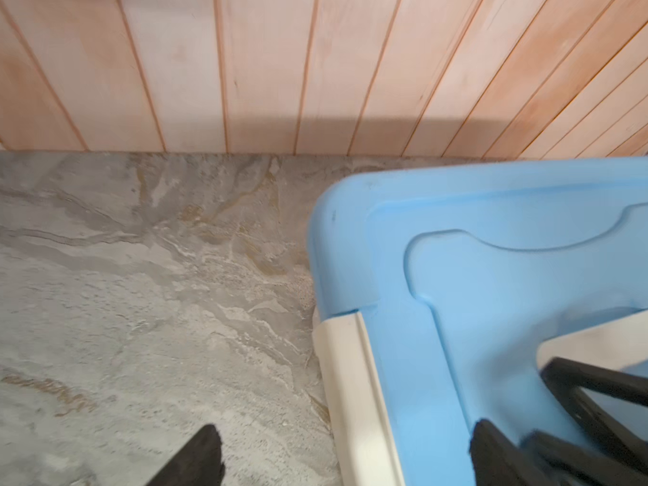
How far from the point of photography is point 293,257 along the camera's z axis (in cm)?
34.9

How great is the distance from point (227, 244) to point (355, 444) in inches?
9.79

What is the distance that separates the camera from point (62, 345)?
0.277m

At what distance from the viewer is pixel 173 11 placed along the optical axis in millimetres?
257

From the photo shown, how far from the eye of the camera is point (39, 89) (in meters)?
0.291

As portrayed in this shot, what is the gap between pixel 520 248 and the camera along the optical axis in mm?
190

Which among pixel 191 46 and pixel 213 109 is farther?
pixel 213 109

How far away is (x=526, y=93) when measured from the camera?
1.250ft

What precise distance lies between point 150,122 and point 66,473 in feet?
0.936

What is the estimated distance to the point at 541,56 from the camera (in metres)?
0.339

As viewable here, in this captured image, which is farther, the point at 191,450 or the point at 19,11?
the point at 19,11

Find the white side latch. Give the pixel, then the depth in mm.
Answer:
(357,374), 142 mm

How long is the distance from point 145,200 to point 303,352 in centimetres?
21.5

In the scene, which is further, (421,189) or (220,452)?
(421,189)

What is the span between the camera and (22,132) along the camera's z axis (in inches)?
12.65

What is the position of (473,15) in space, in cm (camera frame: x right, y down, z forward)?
(13.8, -19.3, 29.3)

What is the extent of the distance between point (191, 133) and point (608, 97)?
523 mm

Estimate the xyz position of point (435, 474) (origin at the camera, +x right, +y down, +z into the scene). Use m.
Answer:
(0.048, 0.094, 0.132)
